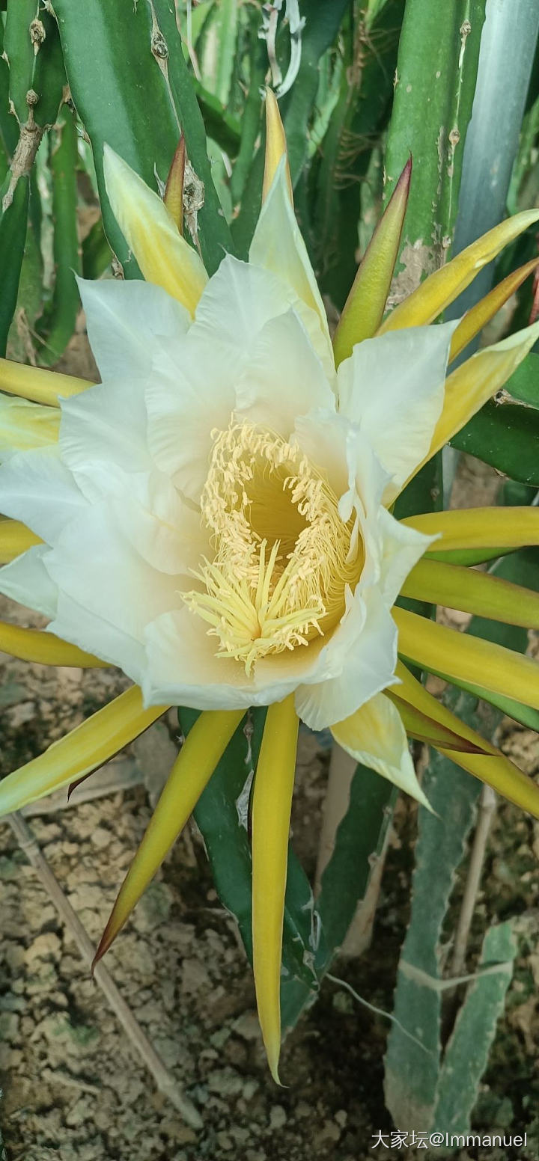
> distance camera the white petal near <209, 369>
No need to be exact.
0.31 m
